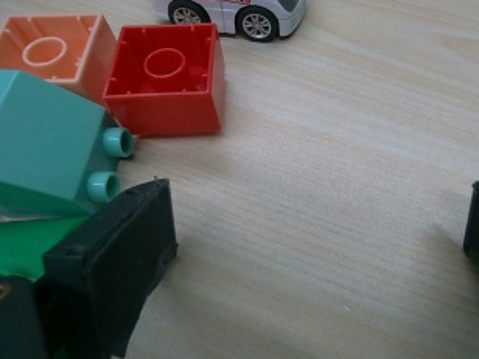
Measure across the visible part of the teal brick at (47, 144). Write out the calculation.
Physical size ≈ 3.7 cm
Edge pixels: (47, 83), (47, 215)
Size in the image = 215 - 83 = 132 px
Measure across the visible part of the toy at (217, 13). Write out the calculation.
Physical size ≈ 6.2 cm
Edge pixels: (154, 13), (304, 13)
Size in the image = 304 - 154 = 150 px
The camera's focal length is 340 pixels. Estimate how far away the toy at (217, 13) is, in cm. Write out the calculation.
Depth = focal length · physical size / size in the image = 340 · 6.2 / 150 = 14.1 cm
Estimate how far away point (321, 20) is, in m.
0.15
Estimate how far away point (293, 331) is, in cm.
8.9
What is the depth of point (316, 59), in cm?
13.7
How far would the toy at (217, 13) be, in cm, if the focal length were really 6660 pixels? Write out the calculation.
Depth = focal length · physical size / size in the image = 6660 · 6.2 / 150 = 275.3 cm
